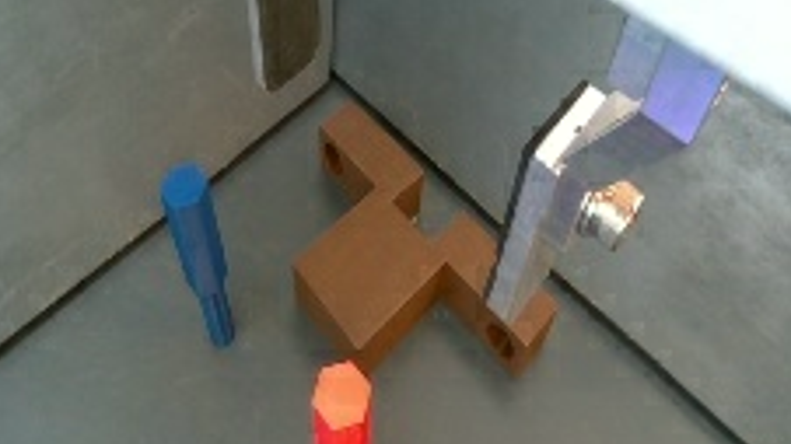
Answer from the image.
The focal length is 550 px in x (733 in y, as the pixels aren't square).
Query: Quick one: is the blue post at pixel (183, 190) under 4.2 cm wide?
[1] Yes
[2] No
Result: 1
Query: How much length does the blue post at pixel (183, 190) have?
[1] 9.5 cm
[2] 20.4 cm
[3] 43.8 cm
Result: 1
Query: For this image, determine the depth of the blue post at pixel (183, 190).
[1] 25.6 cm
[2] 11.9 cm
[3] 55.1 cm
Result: 1
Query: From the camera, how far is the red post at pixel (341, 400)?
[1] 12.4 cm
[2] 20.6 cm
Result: 2
